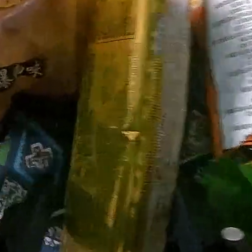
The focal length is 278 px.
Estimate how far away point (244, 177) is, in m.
0.121
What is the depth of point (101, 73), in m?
0.103
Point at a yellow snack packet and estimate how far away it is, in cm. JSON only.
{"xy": [123, 93], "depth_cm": 9.6}
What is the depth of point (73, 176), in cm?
10.6
